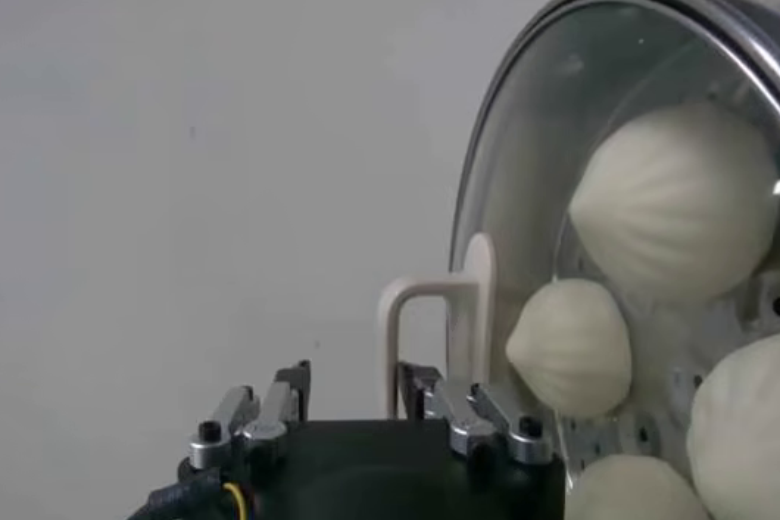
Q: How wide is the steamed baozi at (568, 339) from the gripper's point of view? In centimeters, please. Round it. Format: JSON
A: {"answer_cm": 6}
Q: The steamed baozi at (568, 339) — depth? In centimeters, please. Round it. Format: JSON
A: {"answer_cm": 26}
